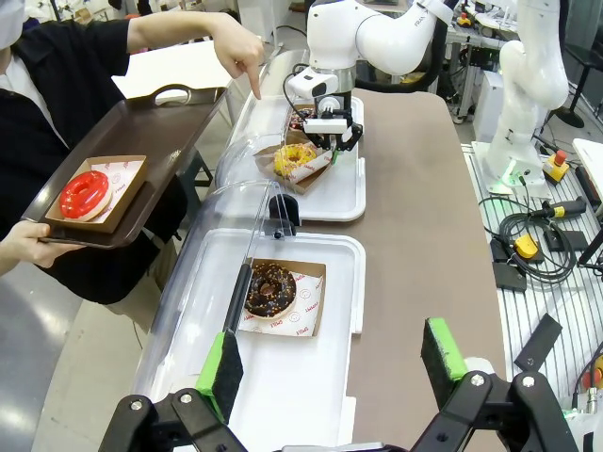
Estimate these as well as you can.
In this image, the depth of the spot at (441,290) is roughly 543 millimetres.
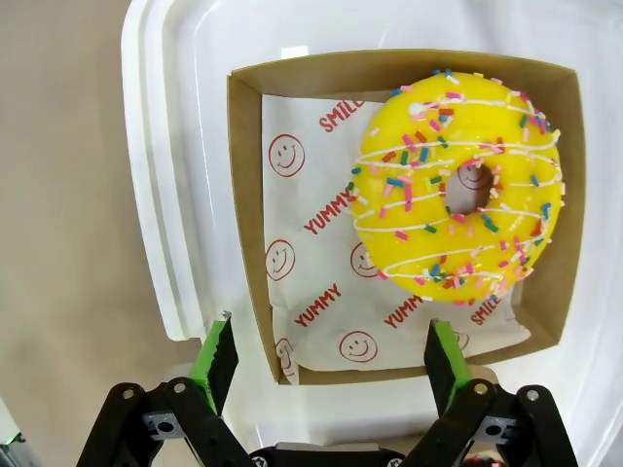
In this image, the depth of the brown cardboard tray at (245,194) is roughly 135 millimetres.
